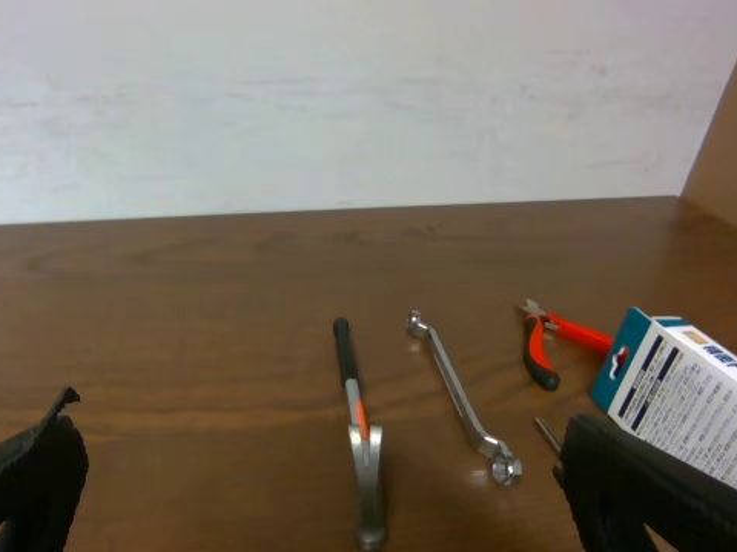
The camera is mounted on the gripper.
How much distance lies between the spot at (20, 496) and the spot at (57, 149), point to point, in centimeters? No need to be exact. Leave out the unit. 56
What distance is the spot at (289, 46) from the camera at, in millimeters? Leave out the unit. 512
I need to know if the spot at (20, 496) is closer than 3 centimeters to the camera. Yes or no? No
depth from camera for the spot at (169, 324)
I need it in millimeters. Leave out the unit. 407
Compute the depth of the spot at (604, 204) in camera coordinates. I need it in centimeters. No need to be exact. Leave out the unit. 67
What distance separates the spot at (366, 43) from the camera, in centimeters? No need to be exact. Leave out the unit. 53
